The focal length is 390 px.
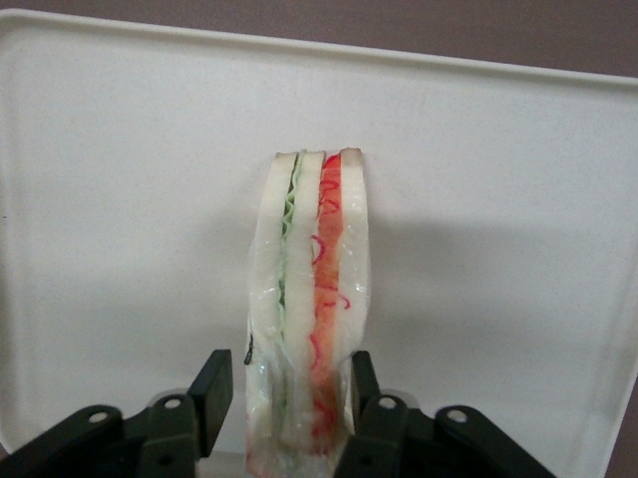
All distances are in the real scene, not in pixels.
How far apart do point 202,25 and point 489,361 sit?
0.812ft

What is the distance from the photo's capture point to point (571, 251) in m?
0.217

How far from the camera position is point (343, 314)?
0.495 ft

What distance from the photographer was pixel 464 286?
8.77 inches

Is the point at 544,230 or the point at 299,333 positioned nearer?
the point at 299,333

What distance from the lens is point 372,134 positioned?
20.5cm

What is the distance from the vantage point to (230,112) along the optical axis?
203 mm

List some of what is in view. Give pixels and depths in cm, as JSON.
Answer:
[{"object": "tray", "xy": [120, 199], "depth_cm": 21.4}]

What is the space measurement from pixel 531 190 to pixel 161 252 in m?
0.209

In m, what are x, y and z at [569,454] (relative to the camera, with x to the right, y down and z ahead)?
(0.160, 0.136, 0.248)

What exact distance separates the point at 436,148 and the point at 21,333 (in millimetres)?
266

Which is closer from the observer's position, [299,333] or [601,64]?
[299,333]

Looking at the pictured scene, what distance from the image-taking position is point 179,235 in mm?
219

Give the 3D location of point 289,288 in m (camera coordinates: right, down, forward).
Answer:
(-0.013, 0.017, 0.154)

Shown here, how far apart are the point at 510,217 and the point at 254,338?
0.153m

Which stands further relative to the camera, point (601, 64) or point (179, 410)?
point (601, 64)

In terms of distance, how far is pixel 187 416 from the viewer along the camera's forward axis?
109 millimetres

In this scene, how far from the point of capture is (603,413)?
24.1cm
